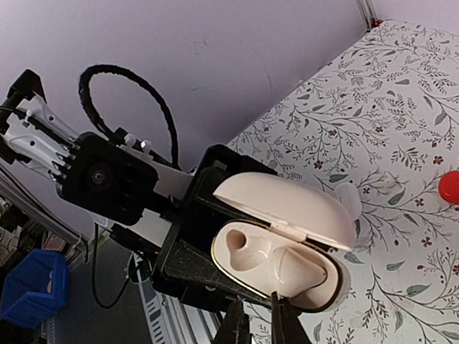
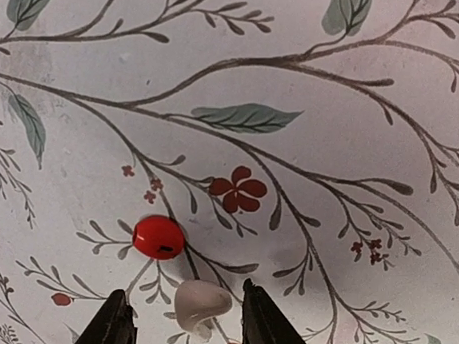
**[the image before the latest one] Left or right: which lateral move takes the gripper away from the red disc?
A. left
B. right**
A

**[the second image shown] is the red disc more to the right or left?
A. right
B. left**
B

